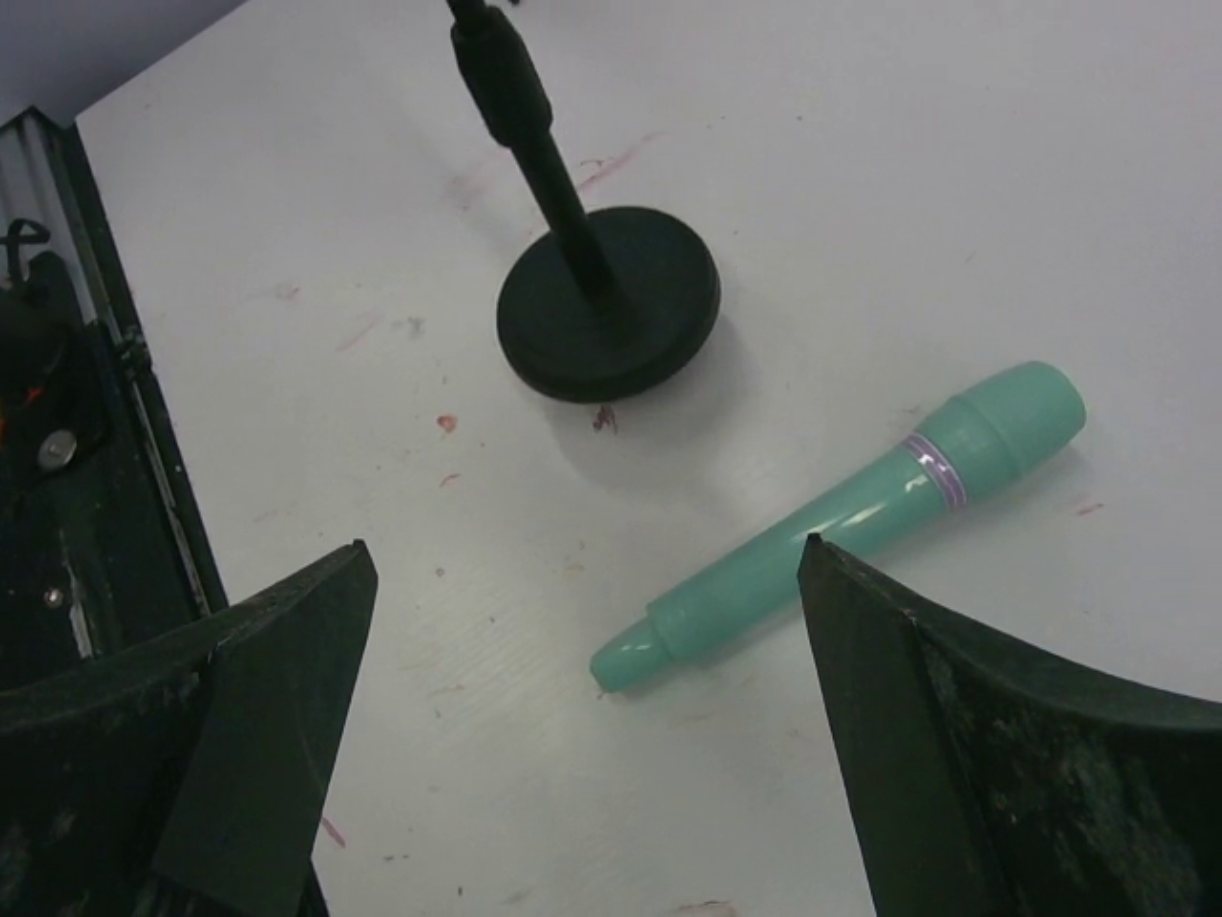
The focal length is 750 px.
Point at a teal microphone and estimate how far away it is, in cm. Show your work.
Pixel: (1016, 419)
Edge pixels: (593, 674), (1072, 386)
Size in pixels = sqrt((1072 - 593)**2 + (674 - 386)**2) = 559 px
Actual size ~ 23.5 cm
Depth = focal length * actual size / size in pixels = 750 * 23.5 / 559 = 31.5 cm
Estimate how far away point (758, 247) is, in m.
0.415
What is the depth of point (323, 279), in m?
0.492
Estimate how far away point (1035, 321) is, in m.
0.359
